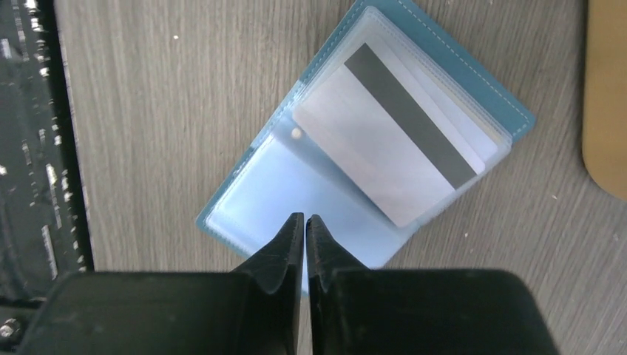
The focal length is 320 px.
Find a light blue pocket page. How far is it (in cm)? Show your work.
Pixel: (273, 185)
Endpoints: (286, 96), (426, 222)
Size in pixels = √((426 - 286)² + (222 - 96)²) = 188 px
True size ≈ 9.9 cm
Depth = focal length · true size / size in pixels = 320 · 9.9 / 188 = 16.9 cm
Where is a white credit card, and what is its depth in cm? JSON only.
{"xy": [399, 140], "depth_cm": 15.5}
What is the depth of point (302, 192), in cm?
16.8
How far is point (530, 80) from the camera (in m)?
0.156
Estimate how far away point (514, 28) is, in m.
0.149
